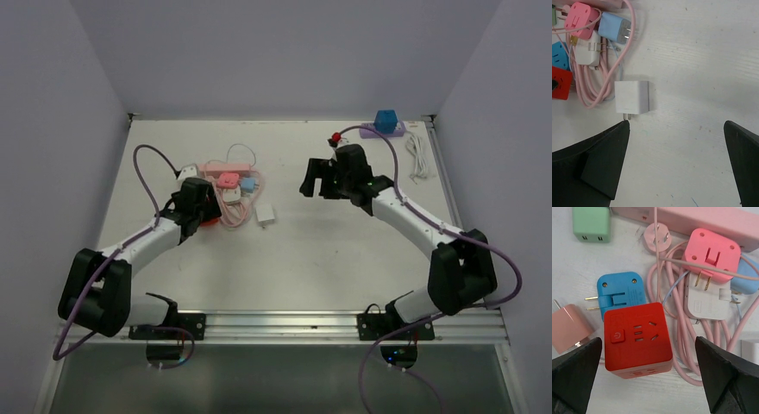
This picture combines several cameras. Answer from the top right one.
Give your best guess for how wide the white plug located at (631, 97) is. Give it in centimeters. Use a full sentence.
The white plug located at (631, 97) is approximately 5.8 centimeters in width.
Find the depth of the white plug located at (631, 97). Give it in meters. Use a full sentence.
Looking through the camera, the white plug located at (631, 97) is about 0.284 meters away.
